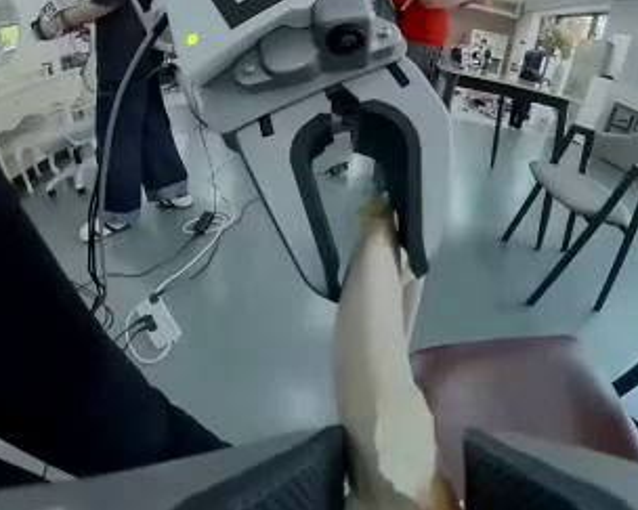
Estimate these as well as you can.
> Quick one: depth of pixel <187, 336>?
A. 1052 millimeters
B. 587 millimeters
A
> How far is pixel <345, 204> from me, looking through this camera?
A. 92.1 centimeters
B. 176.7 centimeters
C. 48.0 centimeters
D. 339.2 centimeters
B
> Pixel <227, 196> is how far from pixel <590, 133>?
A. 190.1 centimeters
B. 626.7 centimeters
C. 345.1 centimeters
A
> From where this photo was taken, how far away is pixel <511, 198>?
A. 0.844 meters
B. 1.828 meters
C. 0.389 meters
B
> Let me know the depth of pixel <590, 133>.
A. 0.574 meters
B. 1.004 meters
B
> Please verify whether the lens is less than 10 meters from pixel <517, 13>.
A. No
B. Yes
B
